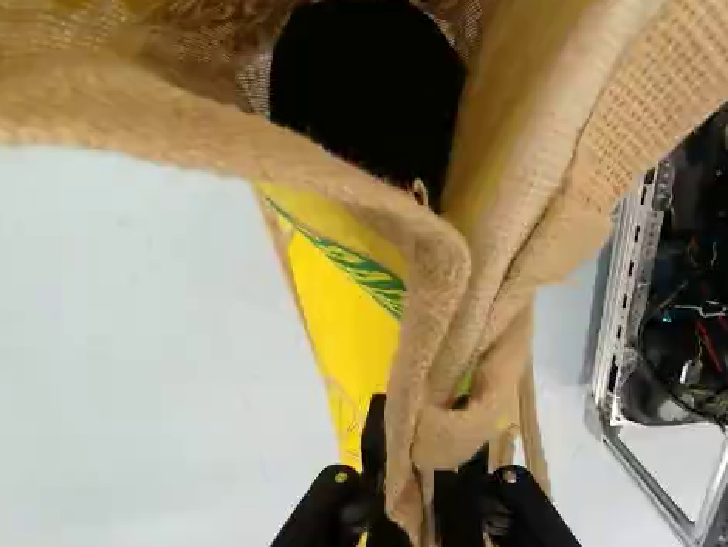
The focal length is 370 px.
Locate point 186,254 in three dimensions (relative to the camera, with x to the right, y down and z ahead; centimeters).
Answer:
(-25.4, -2.3, 59.5)

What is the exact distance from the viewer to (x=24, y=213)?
592 mm

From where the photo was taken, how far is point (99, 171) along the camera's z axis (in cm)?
57.3

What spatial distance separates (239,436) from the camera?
2.208 ft

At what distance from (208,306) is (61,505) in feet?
1.72

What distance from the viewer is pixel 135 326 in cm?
62.7

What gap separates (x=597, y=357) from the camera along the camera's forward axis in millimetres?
546

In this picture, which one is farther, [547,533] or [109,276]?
[109,276]

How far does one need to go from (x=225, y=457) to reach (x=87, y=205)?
1.496 feet

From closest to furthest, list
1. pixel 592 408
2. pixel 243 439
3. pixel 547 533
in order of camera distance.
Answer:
1. pixel 547 533
2. pixel 592 408
3. pixel 243 439

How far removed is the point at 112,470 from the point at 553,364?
32.49 inches

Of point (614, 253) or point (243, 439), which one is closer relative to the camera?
point (614, 253)

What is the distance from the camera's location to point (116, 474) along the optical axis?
70.4cm

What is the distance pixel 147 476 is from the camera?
27.65 inches

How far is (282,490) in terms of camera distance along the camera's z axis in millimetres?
701

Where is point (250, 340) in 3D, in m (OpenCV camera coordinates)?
(-0.181, 0.110, 0.625)

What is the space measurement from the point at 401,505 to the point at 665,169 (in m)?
0.54
